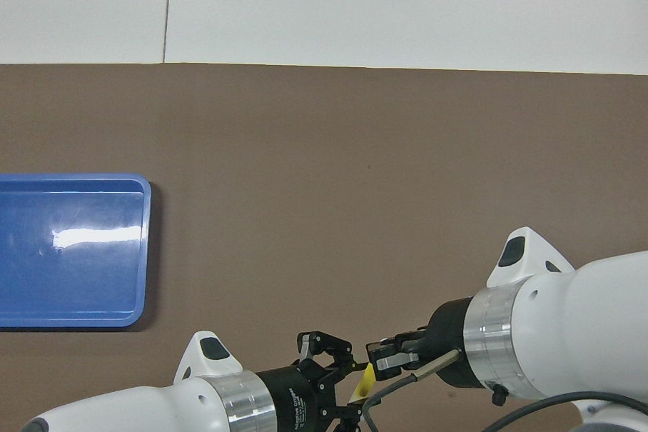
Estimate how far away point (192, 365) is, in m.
0.447
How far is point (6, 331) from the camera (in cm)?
85.2
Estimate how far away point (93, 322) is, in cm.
83.4
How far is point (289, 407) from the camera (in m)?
0.437
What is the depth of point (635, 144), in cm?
92.4
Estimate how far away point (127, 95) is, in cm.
92.6
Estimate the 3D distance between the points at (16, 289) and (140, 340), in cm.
23.6
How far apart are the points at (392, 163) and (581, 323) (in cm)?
66.7
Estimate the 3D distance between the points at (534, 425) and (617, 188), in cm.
45.5
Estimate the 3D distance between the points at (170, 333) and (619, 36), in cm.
101.3
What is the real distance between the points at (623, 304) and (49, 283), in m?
0.917
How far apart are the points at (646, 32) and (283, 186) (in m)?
0.768
